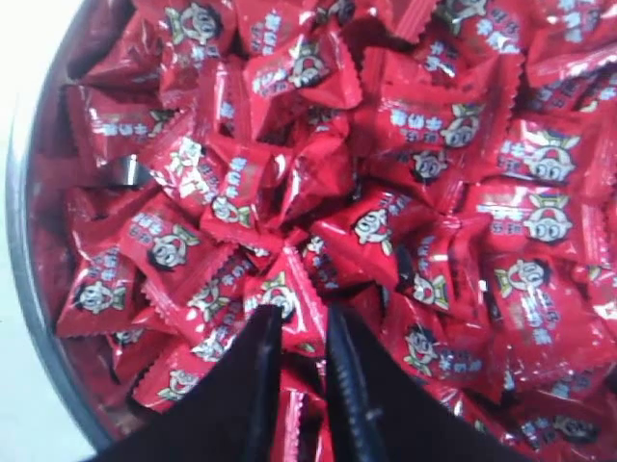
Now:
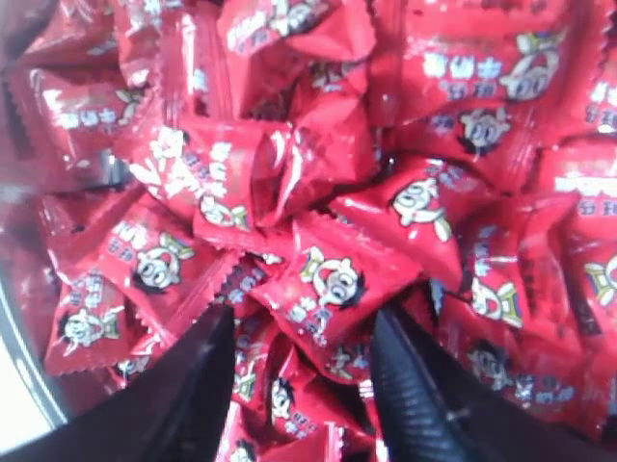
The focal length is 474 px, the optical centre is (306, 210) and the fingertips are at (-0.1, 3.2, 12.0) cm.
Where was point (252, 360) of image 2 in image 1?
[233, 334]
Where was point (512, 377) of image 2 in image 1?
[437, 352]
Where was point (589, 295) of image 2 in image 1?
[495, 290]
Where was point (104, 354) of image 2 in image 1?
[108, 322]
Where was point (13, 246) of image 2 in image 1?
[38, 230]
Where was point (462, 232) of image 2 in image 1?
[406, 242]
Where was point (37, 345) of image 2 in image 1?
[49, 310]
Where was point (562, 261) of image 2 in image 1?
[478, 264]
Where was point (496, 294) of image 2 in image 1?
[431, 284]
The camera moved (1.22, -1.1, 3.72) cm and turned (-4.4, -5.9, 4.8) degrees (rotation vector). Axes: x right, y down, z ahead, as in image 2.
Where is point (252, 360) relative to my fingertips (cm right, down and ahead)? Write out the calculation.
Match in image 1: (233, 334)
Lens distortion: small
Corrected for the turn = (233, 334) rotated by (4.4, 5.9, -4.8) degrees = (292, 298)
Shift in y = 298 - 360 = -62 px
Pixels from centre = 298 - 210 = 88 px
Depth = (focal length * move down - pixels from centre * move ahead) / shift = (474 * (-1.1) - 88 * 3.72) / (-62) = (-521.4 - 327.36) / (-62) = -848.76 / (-62) = 13.7 cm
Right of the camera = (x - centre x) * depth / focal length = (252 - 306) * 13.7 / 474 = -1.6 cm
Down from the camera = (y - centre y) * depth / focal length = (360 - 210) * 13.7 / 474 = 4.3 cm
Offset = (right, down, depth) - fingertips = (-1.6, 4.3, 13.7) - (-0.1, 3.2, 12.0) = (-1.5, 1.1, 1.7) cm
Between the fingers? maybe
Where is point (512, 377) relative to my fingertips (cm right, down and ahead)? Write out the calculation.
Match in image 1: (437, 352)
Lens distortion: small
Corrected for the turn = (437, 352) rotated by (4.4, 5.9, -4.8) degrees = (498, 304)
Shift in y = 304 - 377 = -73 px
Pixels from centre = 304 - 210 = 94 px
Depth = (focal length * move down - pixels from centre * move ahead) / shift = (474 * (-1.1) - 94 * 3.72) / (-73) = (-521.4 - 349.68) / (-73) = -871.08 / (-73) = 11.9 cm
Right of the camera = (x - centre x) * depth / focal length = (512 - 306) * 11.9 / 474 = 5.2 cm
Down from the camera = (y - centre y) * depth / focal length = (377 - 210) * 11.9 / 474 = 4.2 cm
Offset = (right, down, depth) - fingertips = (5.2, 4.2, 11.9) - (-0.1, 3.2, 12.0) = (5.3, 1.0, -0.1) cm
Between the fingers? no
